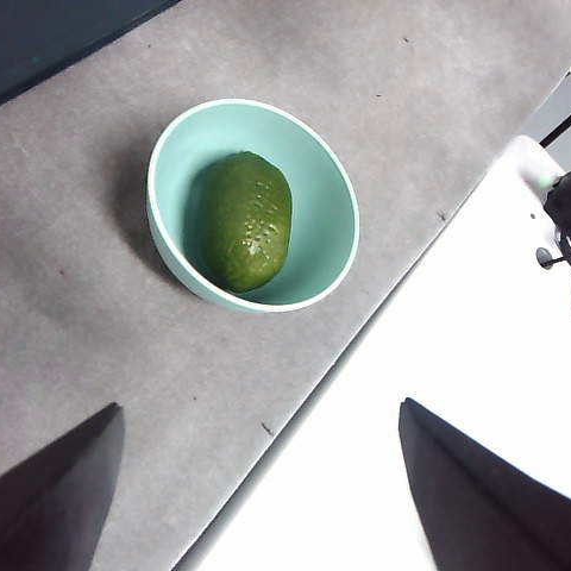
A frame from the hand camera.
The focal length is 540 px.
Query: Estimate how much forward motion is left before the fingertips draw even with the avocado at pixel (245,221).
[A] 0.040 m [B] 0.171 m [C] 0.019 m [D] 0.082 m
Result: [B] 0.171 m
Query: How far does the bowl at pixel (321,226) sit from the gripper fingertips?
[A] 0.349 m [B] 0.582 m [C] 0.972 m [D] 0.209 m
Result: [D] 0.209 m
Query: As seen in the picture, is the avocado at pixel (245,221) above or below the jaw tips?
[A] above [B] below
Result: [A] above
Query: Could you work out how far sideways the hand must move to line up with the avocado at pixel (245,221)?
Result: 0.010 m to the left
